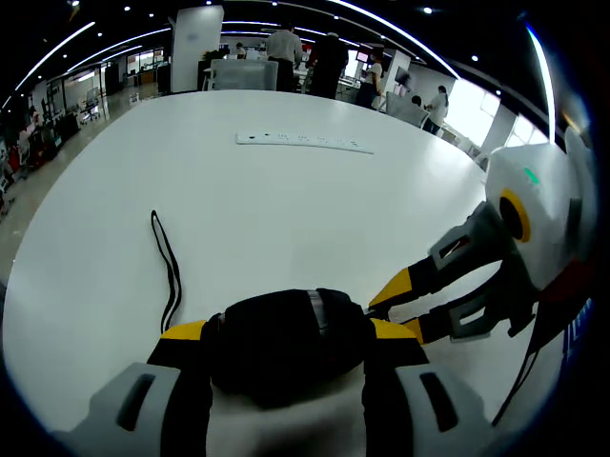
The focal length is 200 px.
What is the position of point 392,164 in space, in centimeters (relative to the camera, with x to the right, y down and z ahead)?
(21.8, -15.8, 40.5)

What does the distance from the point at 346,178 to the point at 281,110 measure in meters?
0.364

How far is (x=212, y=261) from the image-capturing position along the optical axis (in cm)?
17.1

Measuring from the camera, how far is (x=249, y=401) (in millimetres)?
102

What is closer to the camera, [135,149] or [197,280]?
[197,280]

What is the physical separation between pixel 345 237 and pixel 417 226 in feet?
0.457

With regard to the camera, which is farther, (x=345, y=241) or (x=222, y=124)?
(x=222, y=124)

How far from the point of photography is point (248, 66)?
3.832 ft

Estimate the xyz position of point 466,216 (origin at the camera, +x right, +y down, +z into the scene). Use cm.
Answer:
(40.0, -3.9, 34.8)

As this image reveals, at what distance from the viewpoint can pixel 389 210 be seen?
27.4 cm

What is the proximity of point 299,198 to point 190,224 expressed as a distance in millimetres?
134

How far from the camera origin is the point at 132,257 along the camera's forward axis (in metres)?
0.151

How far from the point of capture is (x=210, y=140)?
0.322 m

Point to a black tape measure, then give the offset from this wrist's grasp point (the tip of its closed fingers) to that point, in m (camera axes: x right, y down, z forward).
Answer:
(287,357), offset (-0.008, -0.001, -0.036)

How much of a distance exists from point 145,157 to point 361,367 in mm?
421

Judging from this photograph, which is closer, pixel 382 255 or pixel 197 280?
pixel 197 280

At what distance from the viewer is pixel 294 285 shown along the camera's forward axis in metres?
0.172

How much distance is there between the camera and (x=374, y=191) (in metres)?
0.299
